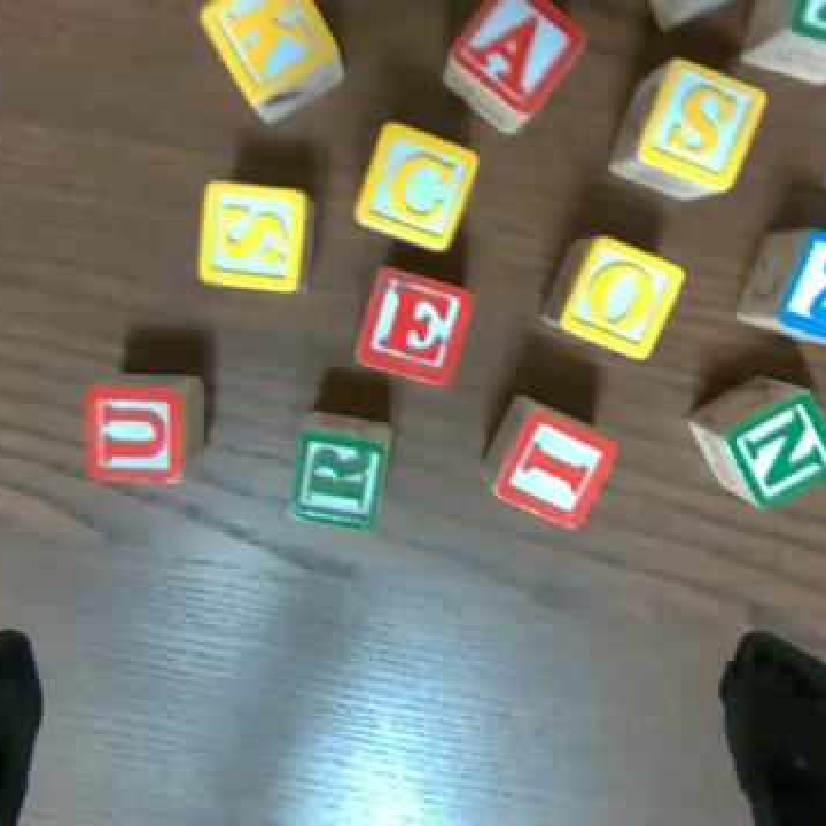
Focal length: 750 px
To get the yellow-framed cube at (x=423, y=168) sliding away from the yellow cube at (x=255, y=216), which side of it do I hit, left or right, camera view?
Left
To give the yellow-framed cube at (x=423, y=168) more sideways clearance from the yellow cube at (x=255, y=216), which way should the yellow-framed cube at (x=423, y=168) be slid in the image, left or right?
Right
